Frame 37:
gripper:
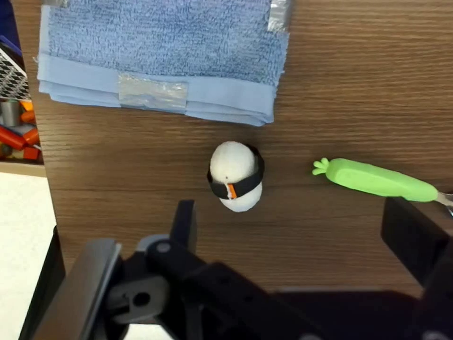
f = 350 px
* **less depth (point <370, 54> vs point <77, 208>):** point <370, 54>
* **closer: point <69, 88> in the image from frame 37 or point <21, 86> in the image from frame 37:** point <69, 88> in the image from frame 37
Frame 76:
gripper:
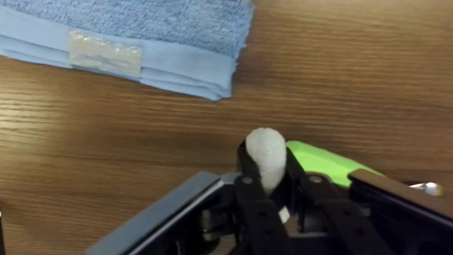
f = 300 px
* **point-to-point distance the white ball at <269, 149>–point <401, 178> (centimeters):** 14.6
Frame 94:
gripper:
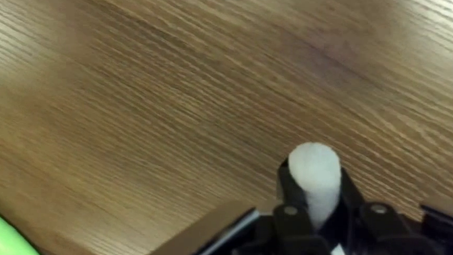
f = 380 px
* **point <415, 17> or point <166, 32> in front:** point <415, 17>
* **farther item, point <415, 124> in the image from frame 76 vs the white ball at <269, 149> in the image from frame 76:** point <415, 124> in the image from frame 76
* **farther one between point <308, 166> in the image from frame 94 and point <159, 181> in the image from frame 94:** point <159, 181> in the image from frame 94
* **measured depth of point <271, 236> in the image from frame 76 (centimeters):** 8.9
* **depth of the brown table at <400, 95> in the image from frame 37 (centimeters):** 24.8
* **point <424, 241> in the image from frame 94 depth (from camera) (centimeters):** 10.1
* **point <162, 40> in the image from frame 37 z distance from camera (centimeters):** 22.2
